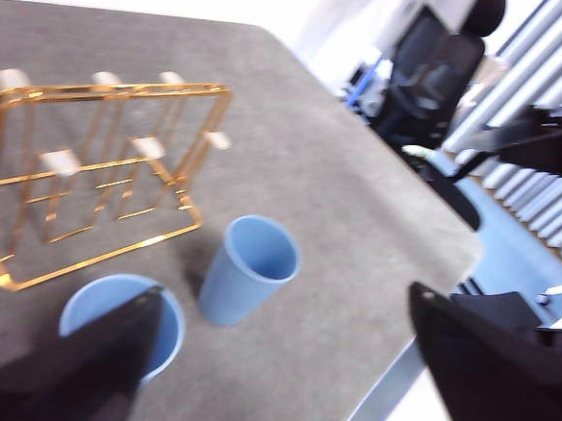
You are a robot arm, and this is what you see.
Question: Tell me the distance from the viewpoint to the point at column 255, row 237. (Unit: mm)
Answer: approx. 472 millimeters

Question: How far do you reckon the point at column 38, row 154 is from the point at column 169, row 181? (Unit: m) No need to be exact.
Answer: approx. 0.16 meters

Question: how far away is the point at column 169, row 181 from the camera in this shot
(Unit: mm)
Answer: approx. 594 millimeters

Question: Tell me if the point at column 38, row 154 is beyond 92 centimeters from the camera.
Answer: no

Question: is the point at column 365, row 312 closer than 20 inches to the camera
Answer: no

